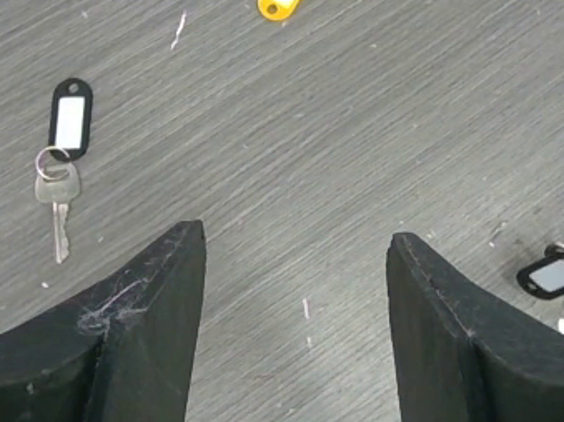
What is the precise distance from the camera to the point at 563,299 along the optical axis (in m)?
0.348

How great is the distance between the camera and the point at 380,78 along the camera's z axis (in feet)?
1.212

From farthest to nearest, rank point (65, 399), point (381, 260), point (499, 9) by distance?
point (499, 9), point (381, 260), point (65, 399)

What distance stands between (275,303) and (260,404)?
5.2cm

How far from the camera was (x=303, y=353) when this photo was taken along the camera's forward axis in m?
0.345

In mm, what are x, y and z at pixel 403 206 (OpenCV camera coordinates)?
(67, -3, 357)

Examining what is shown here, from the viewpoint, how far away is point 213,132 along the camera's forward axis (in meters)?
0.364

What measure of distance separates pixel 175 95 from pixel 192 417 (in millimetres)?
173

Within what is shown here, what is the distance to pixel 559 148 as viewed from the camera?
14.30 inches

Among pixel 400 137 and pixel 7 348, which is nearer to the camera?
pixel 7 348

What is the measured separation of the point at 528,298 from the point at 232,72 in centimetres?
20.5

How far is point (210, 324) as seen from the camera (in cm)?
34.7

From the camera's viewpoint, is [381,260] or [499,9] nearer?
[381,260]

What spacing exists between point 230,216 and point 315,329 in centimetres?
7.5

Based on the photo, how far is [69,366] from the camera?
0.071 m

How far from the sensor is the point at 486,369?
7.0 centimetres

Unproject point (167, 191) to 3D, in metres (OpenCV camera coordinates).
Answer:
(-0.062, -0.011, 0.358)
